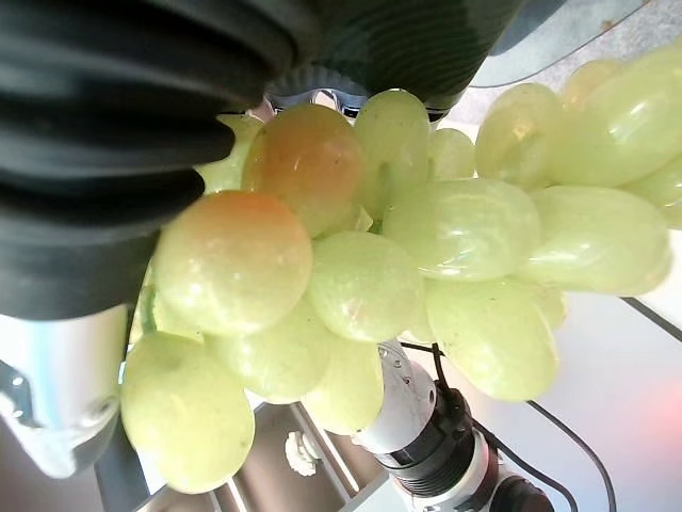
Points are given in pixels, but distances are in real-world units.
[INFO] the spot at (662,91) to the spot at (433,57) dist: 0.05 meters.
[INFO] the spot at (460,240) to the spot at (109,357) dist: 0.07 meters.
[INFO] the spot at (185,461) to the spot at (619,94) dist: 0.11 meters.
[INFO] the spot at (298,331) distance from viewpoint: 0.07 meters.
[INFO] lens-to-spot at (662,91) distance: 0.06 meters.
